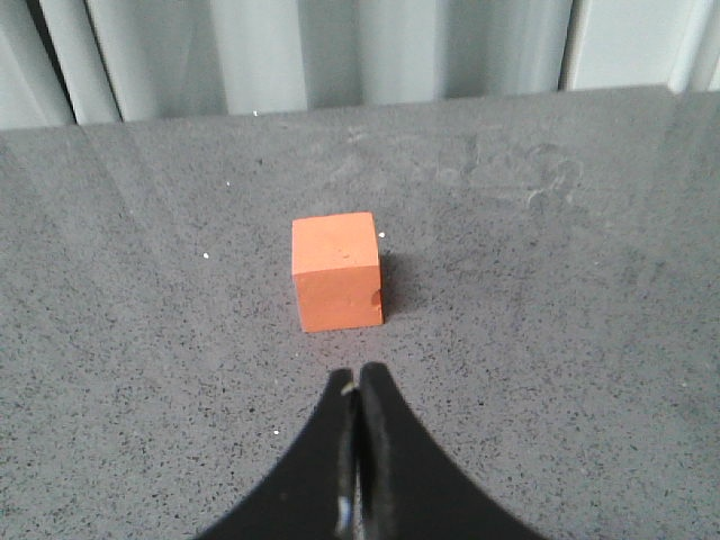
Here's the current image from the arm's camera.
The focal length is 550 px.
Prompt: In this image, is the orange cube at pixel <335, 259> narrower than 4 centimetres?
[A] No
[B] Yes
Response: [A] No

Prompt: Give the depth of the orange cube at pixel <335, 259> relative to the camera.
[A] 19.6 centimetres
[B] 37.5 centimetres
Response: [B] 37.5 centimetres

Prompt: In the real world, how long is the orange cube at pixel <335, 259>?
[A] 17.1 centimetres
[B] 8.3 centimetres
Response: [B] 8.3 centimetres

